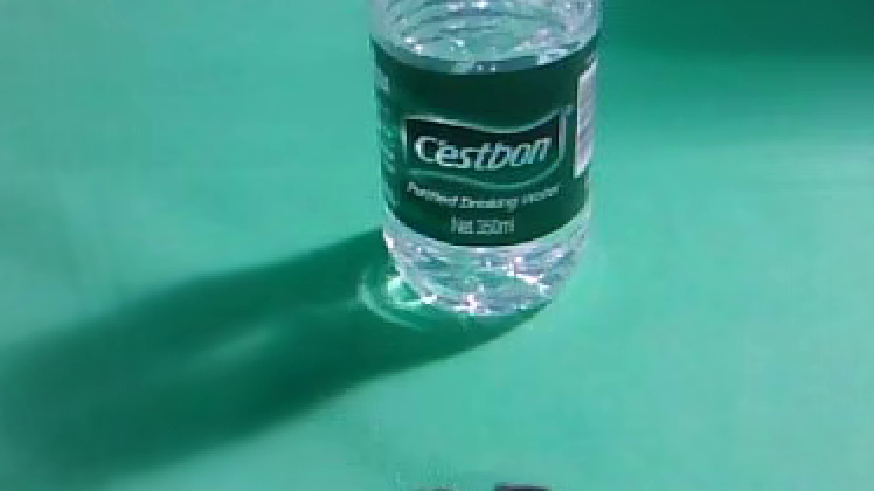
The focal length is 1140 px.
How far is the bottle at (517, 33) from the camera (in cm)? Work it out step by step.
Real size ≈ 5.4 cm
Endpoints: (372, 33), (597, 33)
Apparent size = 597 - 372 = 225 px
Depth = focal length · real size / apparent size = 1140 · 5.4 / 225 = 27.4 cm
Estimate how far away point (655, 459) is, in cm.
27.3
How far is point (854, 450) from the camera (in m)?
0.273
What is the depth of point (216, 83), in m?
0.417
